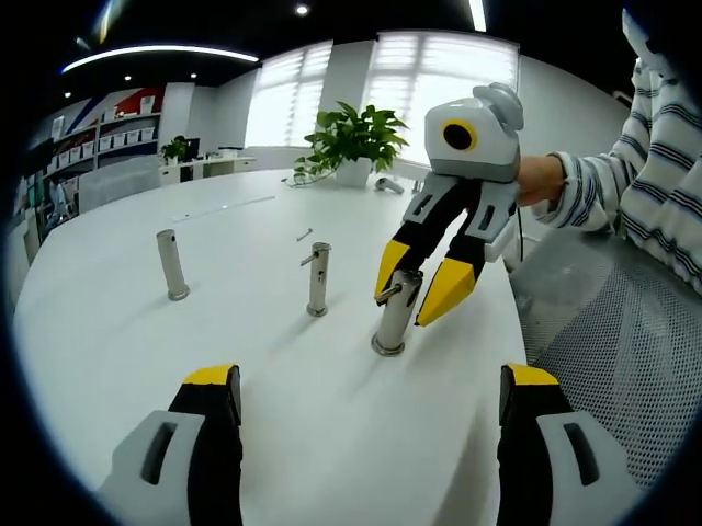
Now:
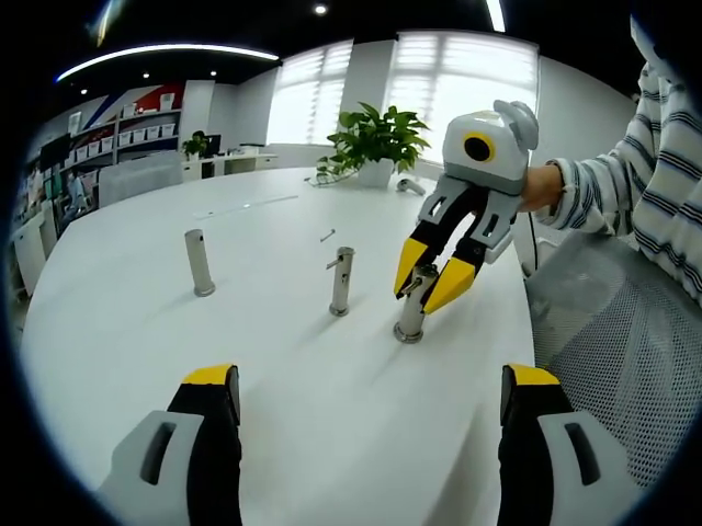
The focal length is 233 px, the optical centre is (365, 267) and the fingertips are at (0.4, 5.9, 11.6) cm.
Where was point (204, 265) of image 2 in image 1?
[177, 267]
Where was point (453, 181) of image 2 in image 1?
[440, 178]
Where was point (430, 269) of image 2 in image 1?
[414, 275]
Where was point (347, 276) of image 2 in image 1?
[323, 273]
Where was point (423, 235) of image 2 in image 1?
[406, 235]
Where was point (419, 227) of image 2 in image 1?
[403, 228]
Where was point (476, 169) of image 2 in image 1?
[460, 159]
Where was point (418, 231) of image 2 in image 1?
[401, 232]
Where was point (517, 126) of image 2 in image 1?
[498, 108]
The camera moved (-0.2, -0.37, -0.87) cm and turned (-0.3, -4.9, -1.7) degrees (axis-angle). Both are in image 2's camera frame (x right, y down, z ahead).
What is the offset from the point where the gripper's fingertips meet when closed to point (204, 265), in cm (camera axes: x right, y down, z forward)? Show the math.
In image 1: (177, 267)
Lens distortion: too large to triangulate
Depth by eye ≈ 18.4 cm
Right of the camera ≈ -15.5 cm
Down from the camera ≈ -0.2 cm
From the fingertips = (right, down, depth) - fingertips = (-15.5, -0.2, 18.4) - (0.4, 5.9, 11.6) = (-15.9, -6.1, 6.8) cm
Would the fingertips close on that exact spot? no
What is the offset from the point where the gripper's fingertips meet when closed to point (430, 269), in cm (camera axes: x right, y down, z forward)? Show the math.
In image 1: (414, 275)
Lens distortion: small
Corrected for the turn = (414, 275) rotated by (0.3, 4.9, 1.7) degrees = (435, 276)
Parallax in y = 276 - 269 = 7 px, too small to triangulate
Depth by eye ≈ 17.3 cm
Right of the camera = (x - centre x) * depth / focal length = (430 - 365) * 17.3 / 233 = 4.8 cm
Down from the camera = (y - centre y) * depth / focal length = (269 - 267) * 17.3 / 233 = 0.1 cm
From the fingertips = (right, down, depth) - fingertips = (4.8, 0.1, 17.3) - (0.4, 5.9, 11.6) = (4.4, -5.8, 5.7) cm
Would the fingertips close on that exact spot? no
